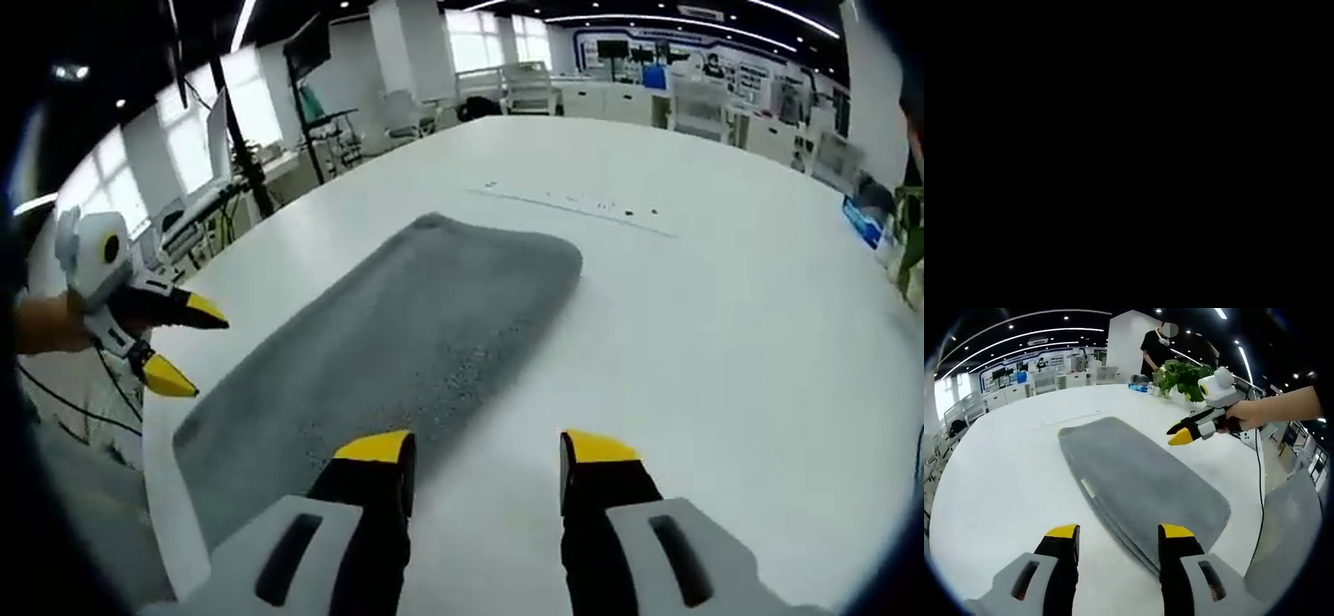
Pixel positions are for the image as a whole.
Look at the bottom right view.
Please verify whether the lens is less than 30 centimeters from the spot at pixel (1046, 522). Yes
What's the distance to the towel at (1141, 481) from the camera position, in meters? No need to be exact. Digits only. 0.23
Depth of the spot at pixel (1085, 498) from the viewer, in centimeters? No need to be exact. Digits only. 19
